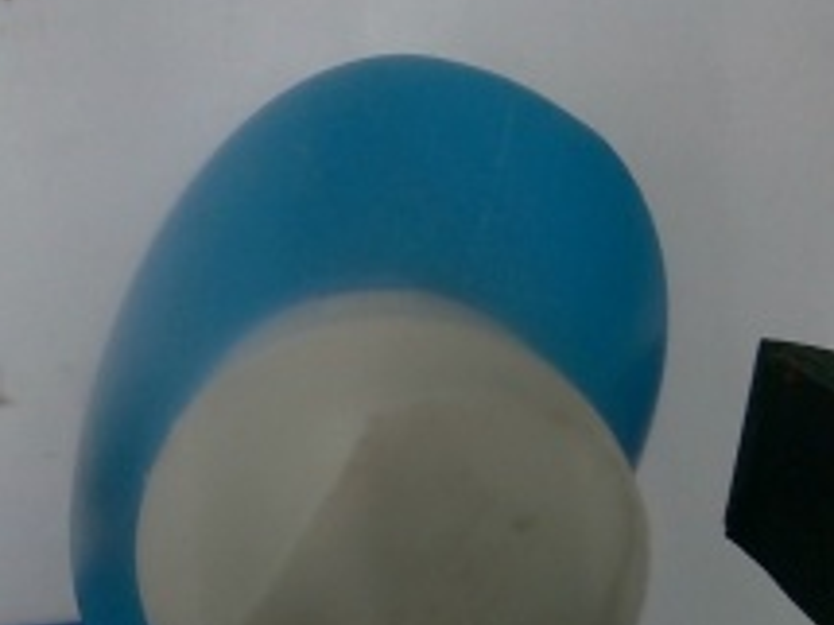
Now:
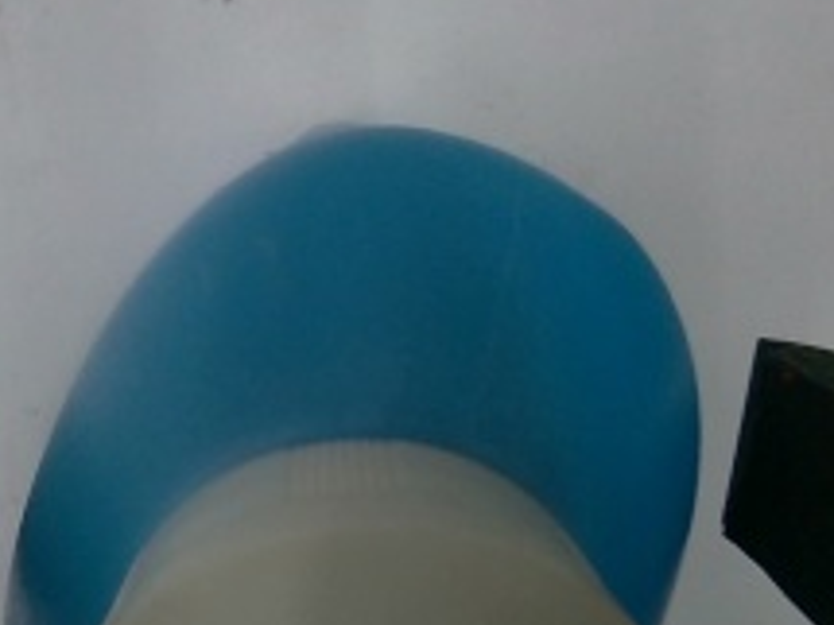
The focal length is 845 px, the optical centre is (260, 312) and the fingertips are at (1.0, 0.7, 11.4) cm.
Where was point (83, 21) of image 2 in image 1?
out of view
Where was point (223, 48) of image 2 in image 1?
[246, 22]
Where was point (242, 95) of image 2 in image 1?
[265, 66]
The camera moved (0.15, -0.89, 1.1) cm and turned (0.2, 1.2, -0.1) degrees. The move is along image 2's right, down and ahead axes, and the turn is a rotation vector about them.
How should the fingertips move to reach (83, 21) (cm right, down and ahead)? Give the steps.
Same point in image 1: out of view, so can't triangulate
Depth by eye ~ 19.7 cm
Right of the camera = (x - centre x) * depth / focal length = (83 - 260) * 19.7 / 845 = -4.1 cm
Down from the camera = (y - centre y) * depth / focal length = (21 - 312) * 19.7 / 845 = -6.8 cm
Offset = (right, down, depth) - fingertips = (-4.1, -6.8, 19.7) - (1.0, 0.7, 11.4) = (-5.1, -7.5, 8.3) cm
Between the fingers? no
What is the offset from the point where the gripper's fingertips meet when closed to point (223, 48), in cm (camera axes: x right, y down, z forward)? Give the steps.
Same point in image 1: (246, 22)
Lens distortion: small
With the camera's turn undone = (246, 22) rotated by (-0.2, -1.2, 0.1) degrees = (229, 25)
Disparity in y = 25 - 48 = -23 px
Pixels from centre = 25 - 312 = -287 px
Depth = (focal length * move down - pixels from centre * move ahead) / disparity = (845 * (-0.89) - (-287) * 1.1) / (-23) = (-752.05 - (-315.7)) / (-23) = -436.35 / (-23) = 19.0 cm
Right of the camera = (x - centre x) * depth / focal length = (223 - 260) * 19.0 / 845 = -0.8 cm
Down from the camera = (y - centre y) * depth / focal length = (48 - 312) * 19.0 / 845 = -5.9 cm
Offset = (right, down, depth) - fingertips = (-0.8, -5.9, 19.0) - (1.0, 0.7, 11.4) = (-1.8, -6.6, 7.6) cm
Between the fingers? no
